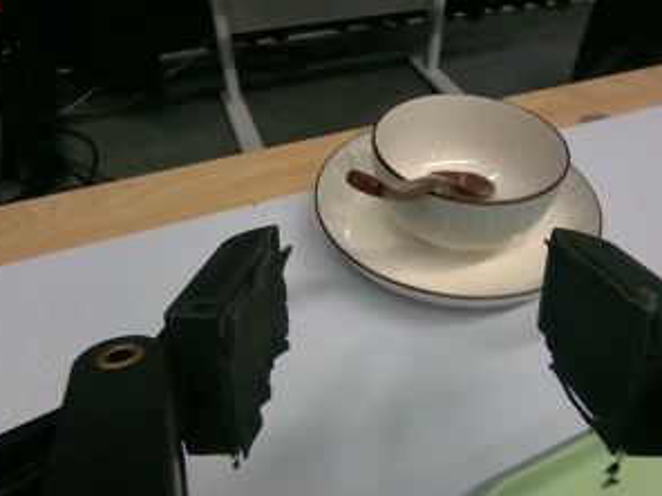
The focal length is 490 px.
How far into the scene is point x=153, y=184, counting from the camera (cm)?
40.5 cm

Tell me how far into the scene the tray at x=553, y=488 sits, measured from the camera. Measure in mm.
198 mm

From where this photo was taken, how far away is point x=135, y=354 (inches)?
2.8 in

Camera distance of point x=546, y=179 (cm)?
27.3 cm

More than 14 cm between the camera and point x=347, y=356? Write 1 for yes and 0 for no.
1

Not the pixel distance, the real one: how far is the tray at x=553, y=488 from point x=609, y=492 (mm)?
24 mm

